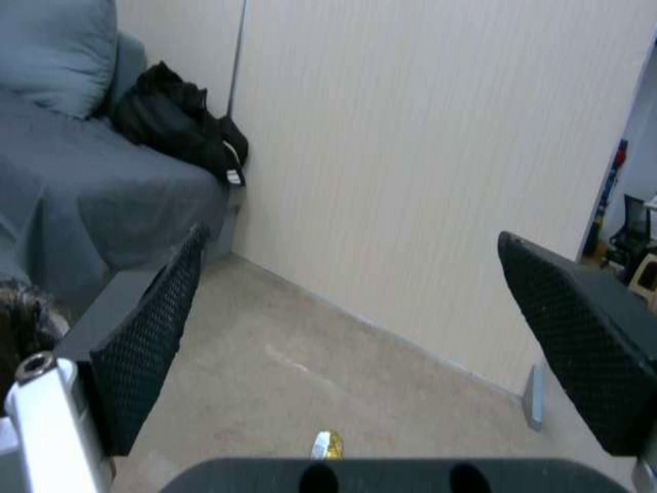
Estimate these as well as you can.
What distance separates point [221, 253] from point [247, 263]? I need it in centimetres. Looks like 11.0 centimetres.
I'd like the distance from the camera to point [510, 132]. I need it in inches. That's 42.4 inches.
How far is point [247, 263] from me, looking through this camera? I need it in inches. I'd estimate 55.4 inches.
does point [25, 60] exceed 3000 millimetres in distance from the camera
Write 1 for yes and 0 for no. 0
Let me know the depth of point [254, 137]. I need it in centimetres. Approximately 132.8 centimetres.
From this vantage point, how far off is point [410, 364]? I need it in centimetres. 113.9 centimetres or so.
